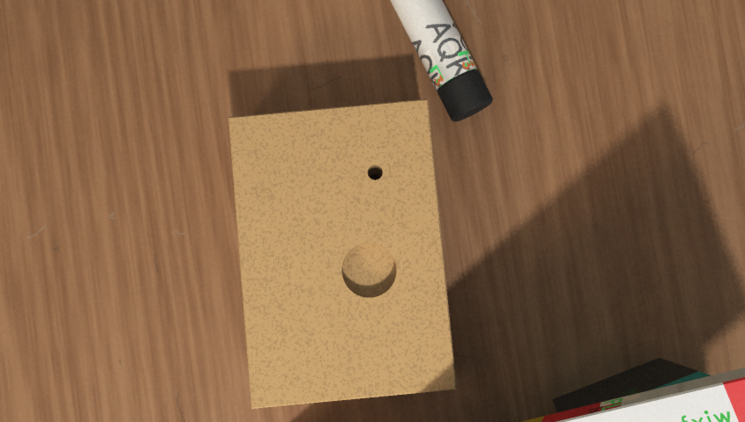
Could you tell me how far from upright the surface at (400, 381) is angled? 90°
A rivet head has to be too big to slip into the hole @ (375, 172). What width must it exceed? 0.6 centimetres
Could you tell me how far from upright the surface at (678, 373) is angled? 0°
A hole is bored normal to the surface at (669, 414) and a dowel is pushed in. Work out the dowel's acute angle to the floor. 64°
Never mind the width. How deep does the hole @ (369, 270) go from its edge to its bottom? 0.5 centimetres
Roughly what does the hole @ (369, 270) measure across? 2.0 centimetres
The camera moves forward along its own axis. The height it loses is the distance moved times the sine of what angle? 86°
